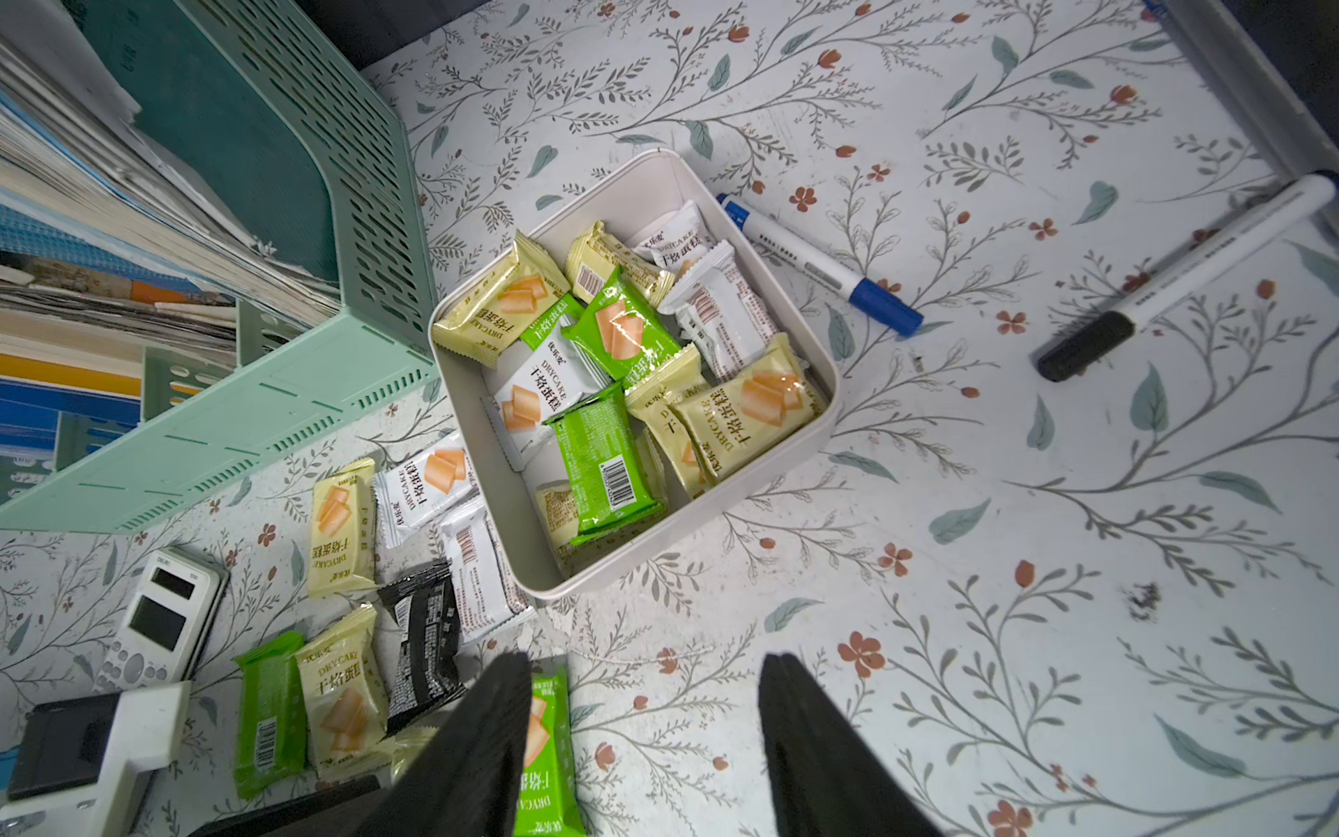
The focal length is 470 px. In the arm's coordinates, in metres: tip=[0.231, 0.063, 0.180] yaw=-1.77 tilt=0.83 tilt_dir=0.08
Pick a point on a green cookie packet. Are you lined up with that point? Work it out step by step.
Green cookie packet: at (621, 333)
Where the gripper would land, going straight down: (745, 617)
Gap right in the image ≈ -0.060 m
Gap up in the image ≈ 0.146 m
Image right, in the arm's axes = (cos(yaw), sin(yaw)) = (cos(-1.77), sin(-1.77)) = (-0.198, -0.980)
Image up, in the arm's axes = (-sin(yaw), cos(yaw)) = (0.980, -0.198)
Move = gap right * image right + gap up * image up = -0.060 * (-0.198, -0.980) + 0.146 * (0.980, -0.198) = (0.155, 0.030) m
Target = tip + move = (0.231, 0.063) + (0.155, 0.030) = (0.386, 0.093) m
Length of the move = sqrt(0.155^2 + 0.030^2) = 0.158 m
Lined up (within 0.02 m)? 0.158 >= 0.02, so no
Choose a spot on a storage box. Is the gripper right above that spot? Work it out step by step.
Storage box: at (653, 184)
Where the gripper would land, going straight down: (745, 617)
Gap right in the image ≈ -0.039 m
Gap up in the image ≈ 0.239 m
Image right, in the arm's axes = (cos(yaw), sin(yaw)) = (cos(-1.77), sin(-1.77)) = (-0.198, -0.980)
Image up, in the arm's axes = (-sin(yaw), cos(yaw)) = (0.980, -0.198)
Move = gap right * image right + gap up * image up = -0.039 * (-0.198, -0.980) + 0.239 * (0.980, -0.198) = (0.242, -0.009) m
Target = tip + move = (0.231, 0.063) + (0.242, -0.009) = (0.473, 0.054) m
Length of the move = sqrt(0.242^2 + (-0.009)^2) = 0.242 m
Lined up (within 0.02 m)? 0.242 >= 0.02, so no
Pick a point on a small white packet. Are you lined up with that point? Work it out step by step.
Small white packet: at (429, 483)
Where the gripper would land, going straight down: (745, 617)
Gap right in the image ≈ -0.199 m
Gap up in the image ≈ 0.072 m
Image right, in the arm's axes = (cos(yaw), sin(yaw)) = (cos(-1.77), sin(-1.77)) = (-0.198, -0.980)
Image up, in the arm's axes = (-sin(yaw), cos(yaw)) = (0.980, -0.198)
Move = gap right * image right + gap up * image up = -0.199 * (-0.198, -0.980) + 0.072 * (0.980, -0.198) = (0.110, 0.181) m
Target = tip + move = (0.231, 0.063) + (0.110, 0.181) = (0.341, 0.244) m
Length of the move = sqrt(0.110^2 + 0.181^2) = 0.212 m
Lined up (within 0.02 m)? 0.212 >= 0.02, so no
